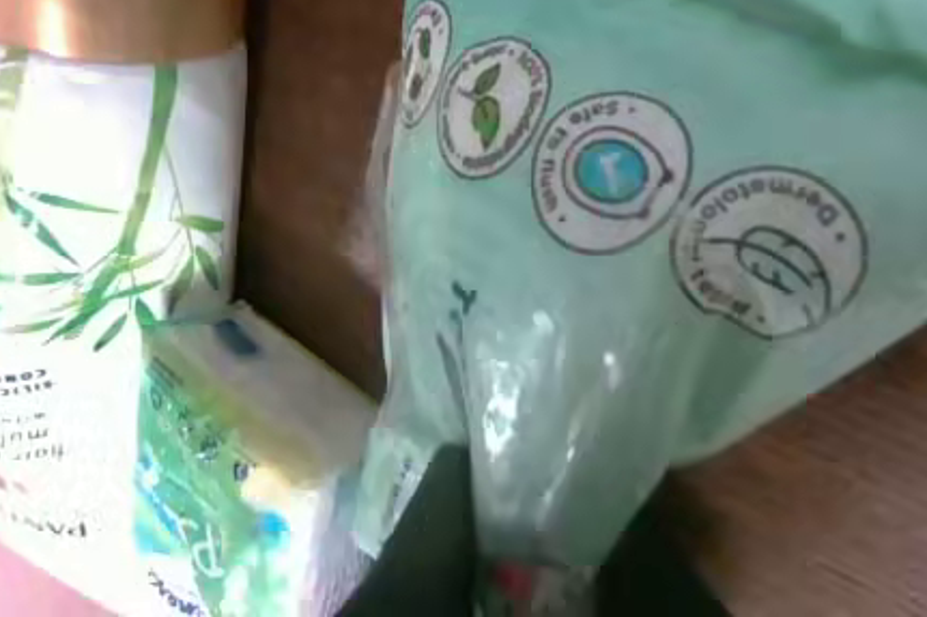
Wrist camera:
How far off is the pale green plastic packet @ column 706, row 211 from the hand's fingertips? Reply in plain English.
Measured at the fingertips, my distance to the pale green plastic packet @ column 706, row 211 is 4.7 cm.
